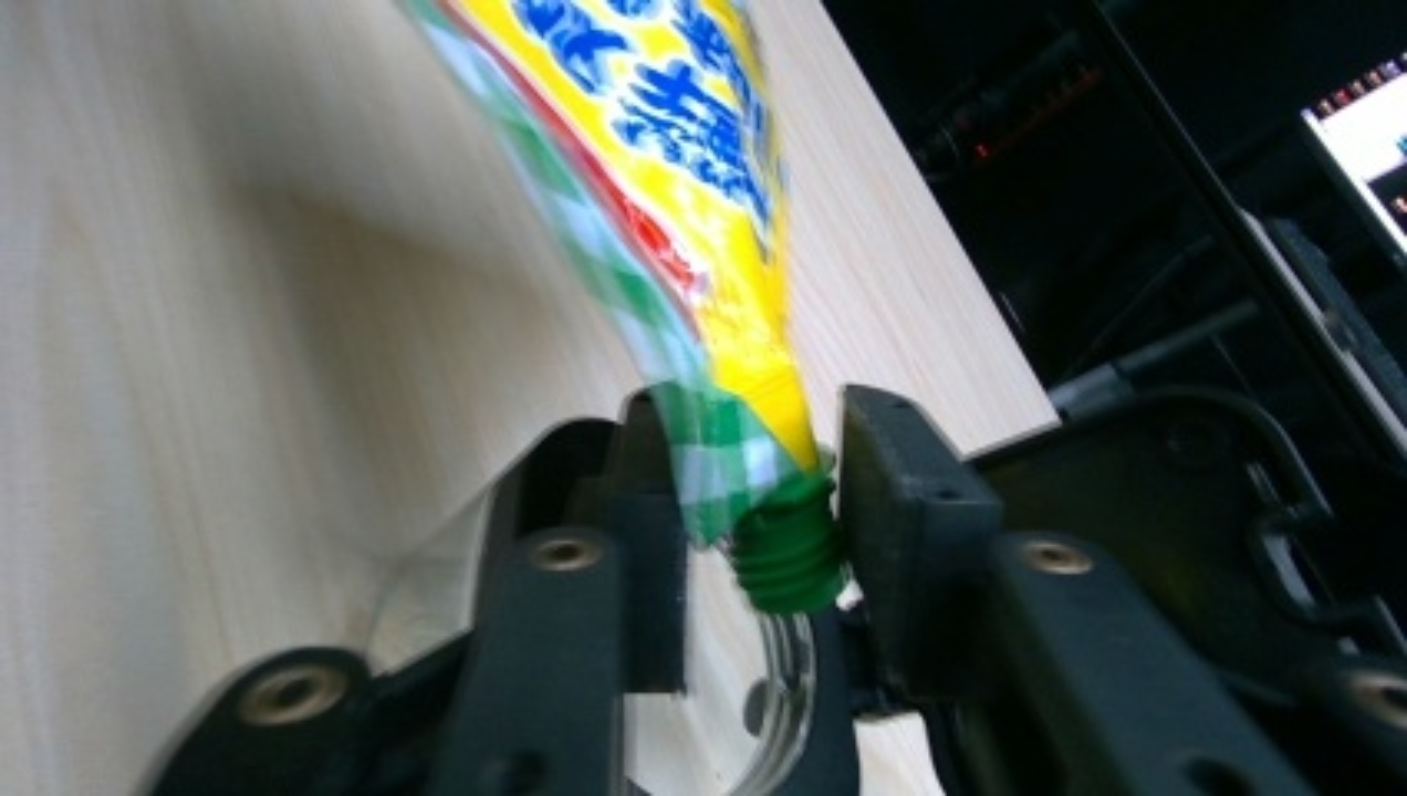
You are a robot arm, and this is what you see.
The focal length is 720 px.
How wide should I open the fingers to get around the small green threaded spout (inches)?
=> 0.6 inches
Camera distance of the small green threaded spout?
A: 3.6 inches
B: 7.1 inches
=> A
